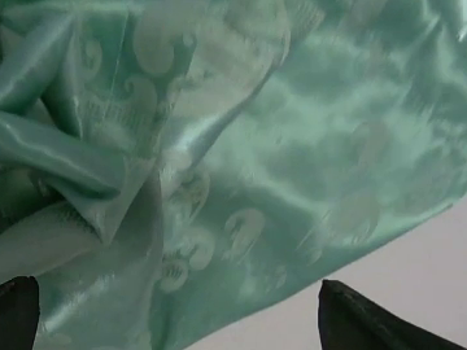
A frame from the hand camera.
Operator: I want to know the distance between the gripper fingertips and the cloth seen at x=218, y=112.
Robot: 11.1 cm
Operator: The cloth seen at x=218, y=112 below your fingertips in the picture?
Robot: no
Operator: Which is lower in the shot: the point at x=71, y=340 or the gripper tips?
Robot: the point at x=71, y=340
